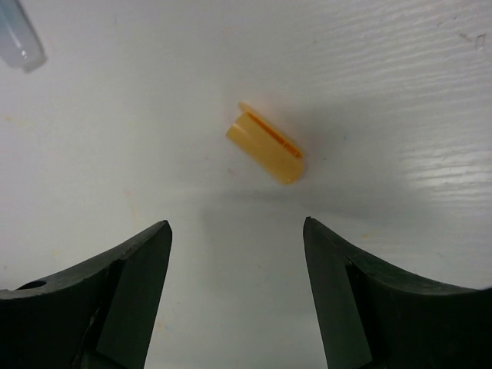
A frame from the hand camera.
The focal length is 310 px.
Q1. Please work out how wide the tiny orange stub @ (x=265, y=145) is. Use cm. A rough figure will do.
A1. roughly 2 centimeters

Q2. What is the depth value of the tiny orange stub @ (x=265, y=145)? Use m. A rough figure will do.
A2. roughly 0.15 meters

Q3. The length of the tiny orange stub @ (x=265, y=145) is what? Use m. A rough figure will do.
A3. roughly 0.04 meters

